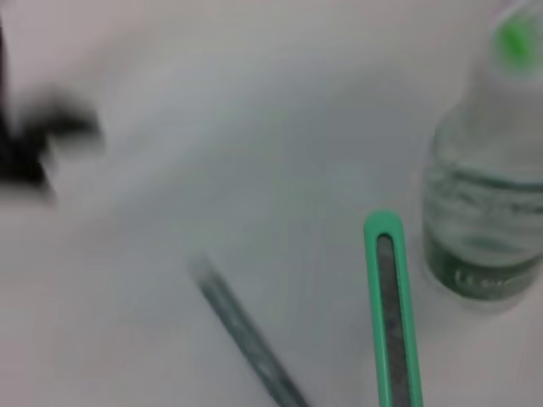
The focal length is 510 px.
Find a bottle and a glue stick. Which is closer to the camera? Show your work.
Bottle: at (488, 213), depth: about 19.2 cm
Glue stick: at (247, 340), depth: about 31.8 cm
Depths: 19.2 < 31.8
Closer: bottle
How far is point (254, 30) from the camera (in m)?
0.43
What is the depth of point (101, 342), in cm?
35.3
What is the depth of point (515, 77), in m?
0.14
